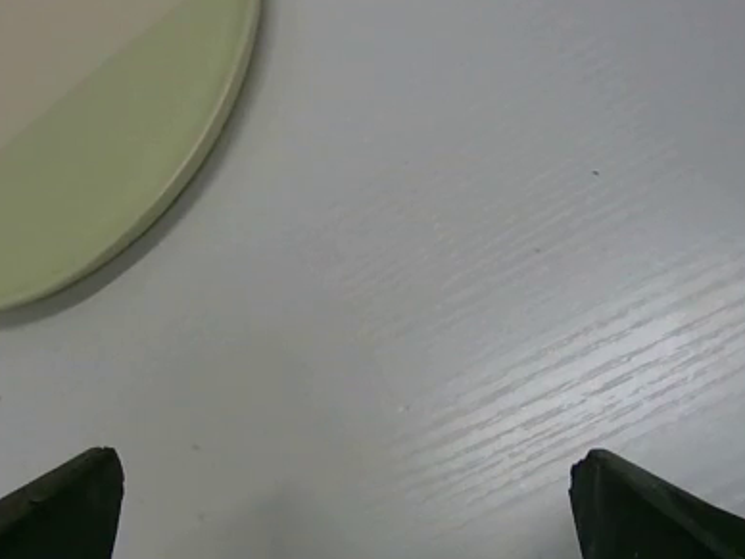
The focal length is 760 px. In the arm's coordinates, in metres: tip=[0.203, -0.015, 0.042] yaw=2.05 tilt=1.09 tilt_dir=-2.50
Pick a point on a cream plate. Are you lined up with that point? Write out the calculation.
Cream plate: at (4, 75)
Where the gripper would land, going straight down: (411, 478)
Offset right in the picture ≈ -0.141 m
Offset up in the picture ≈ 0.142 m
Picture right, in the arm's axes = (cos(yaw), sin(yaw)) = (cos(2.05), sin(2.05)) = (-0.461, 0.887)
Picture up, in the arm's axes = (-sin(yaw), cos(yaw)) = (-0.887, -0.461)
Move = offset right × picture right + offset up × picture up = -0.141 × (-0.461, 0.887) + 0.142 × (-0.887, -0.461) = (-0.061, -0.191) m
Goal = tip + move = (0.203, -0.015) + (-0.061, -0.191) = (0.142, -0.206) m
Length of the move = √((-0.061)² + (-0.191)²) = 0.201 m
Lined up (within 0.02 m)? 0.201 ≥ 0.02, so no
